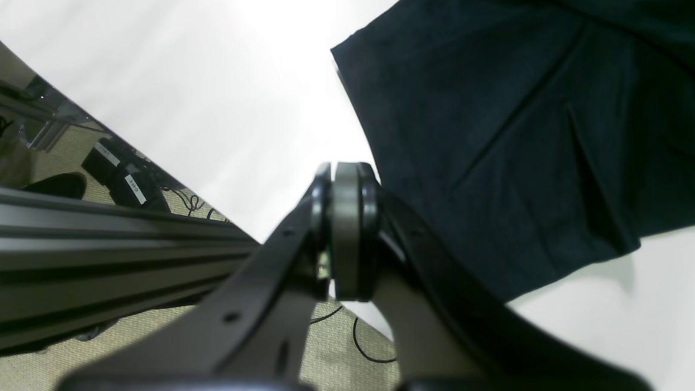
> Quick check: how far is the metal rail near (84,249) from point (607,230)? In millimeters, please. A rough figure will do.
Approx. 277mm.
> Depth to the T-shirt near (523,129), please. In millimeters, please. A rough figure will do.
Approx. 172mm.
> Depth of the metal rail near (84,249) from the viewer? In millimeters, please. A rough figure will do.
Approx. 182mm.
